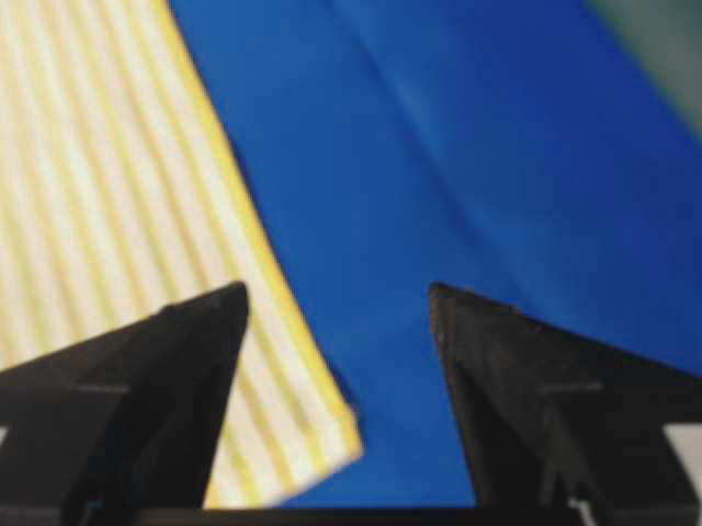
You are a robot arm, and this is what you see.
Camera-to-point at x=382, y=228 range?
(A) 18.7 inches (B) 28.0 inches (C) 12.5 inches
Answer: C
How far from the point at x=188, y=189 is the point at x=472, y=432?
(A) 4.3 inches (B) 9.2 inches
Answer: B
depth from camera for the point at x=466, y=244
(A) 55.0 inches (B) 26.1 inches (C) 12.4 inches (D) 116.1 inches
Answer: C
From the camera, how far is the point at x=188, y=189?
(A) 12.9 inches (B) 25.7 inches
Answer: A
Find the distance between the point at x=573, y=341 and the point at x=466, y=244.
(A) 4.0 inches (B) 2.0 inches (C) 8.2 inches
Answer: C
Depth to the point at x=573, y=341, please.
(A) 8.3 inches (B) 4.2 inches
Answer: B
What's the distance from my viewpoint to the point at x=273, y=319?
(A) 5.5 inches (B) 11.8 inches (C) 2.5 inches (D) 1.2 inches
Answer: B
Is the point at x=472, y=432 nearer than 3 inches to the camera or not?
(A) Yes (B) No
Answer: B
